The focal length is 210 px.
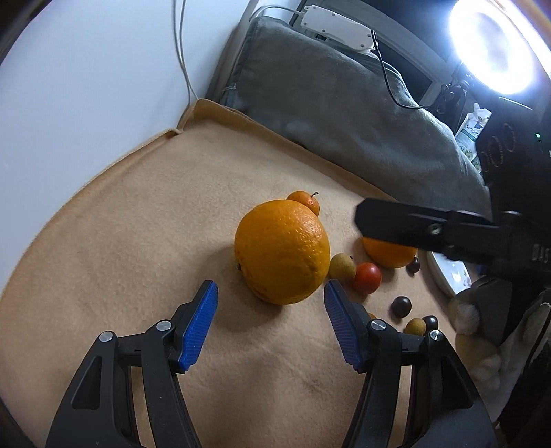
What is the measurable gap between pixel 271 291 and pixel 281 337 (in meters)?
0.039

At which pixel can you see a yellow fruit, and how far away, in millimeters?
[342,267], 182 millimeters

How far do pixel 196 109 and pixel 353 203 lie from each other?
0.265 m

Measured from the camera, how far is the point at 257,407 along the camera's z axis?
94 mm

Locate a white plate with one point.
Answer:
(448, 276)

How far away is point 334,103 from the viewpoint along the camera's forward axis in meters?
0.264

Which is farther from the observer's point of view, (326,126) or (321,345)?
(326,126)

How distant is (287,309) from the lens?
151 millimetres

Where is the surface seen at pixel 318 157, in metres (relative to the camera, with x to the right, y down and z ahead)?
(0.074, -0.114, 0.318)

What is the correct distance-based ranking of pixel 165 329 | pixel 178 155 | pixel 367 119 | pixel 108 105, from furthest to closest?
pixel 367 119 → pixel 178 155 → pixel 108 105 → pixel 165 329

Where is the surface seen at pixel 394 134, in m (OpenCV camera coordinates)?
(0.193, -0.148, 0.267)

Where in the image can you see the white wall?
[86,86]

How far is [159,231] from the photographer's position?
5.80 inches

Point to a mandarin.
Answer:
[305,202]

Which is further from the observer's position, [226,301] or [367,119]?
[367,119]

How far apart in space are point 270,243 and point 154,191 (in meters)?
0.124

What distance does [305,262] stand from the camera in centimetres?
11.7

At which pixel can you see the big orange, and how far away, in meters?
[281,252], 0.117 meters

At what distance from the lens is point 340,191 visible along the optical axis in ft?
0.998

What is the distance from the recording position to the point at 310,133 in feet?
0.989

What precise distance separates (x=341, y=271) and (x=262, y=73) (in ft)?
0.964

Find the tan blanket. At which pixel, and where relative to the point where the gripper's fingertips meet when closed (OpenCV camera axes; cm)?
(138, 241), offset (-9.7, -2.6, 0.3)

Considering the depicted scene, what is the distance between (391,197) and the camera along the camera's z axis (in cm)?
33.6
